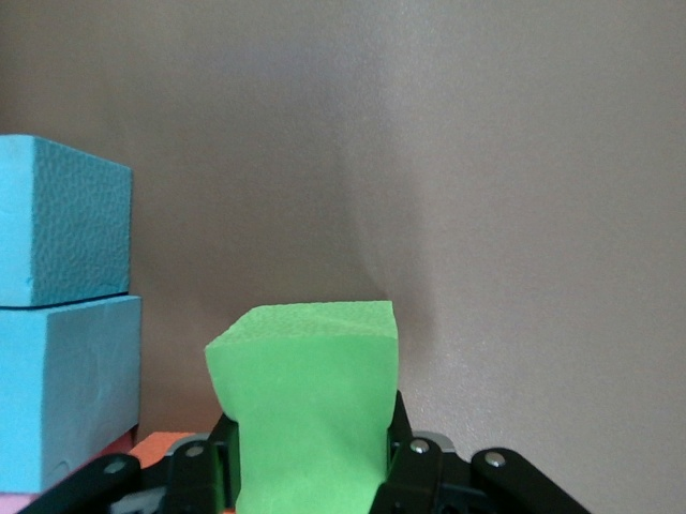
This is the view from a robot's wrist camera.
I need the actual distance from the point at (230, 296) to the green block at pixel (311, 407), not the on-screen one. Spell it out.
eighty-four millimetres
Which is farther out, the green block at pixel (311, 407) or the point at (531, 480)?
the green block at pixel (311, 407)
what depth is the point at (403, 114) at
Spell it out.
one hundred ninety-one millimetres
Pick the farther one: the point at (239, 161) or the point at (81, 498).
the point at (239, 161)
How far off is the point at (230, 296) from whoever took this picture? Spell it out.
one hundred ninety-five millimetres
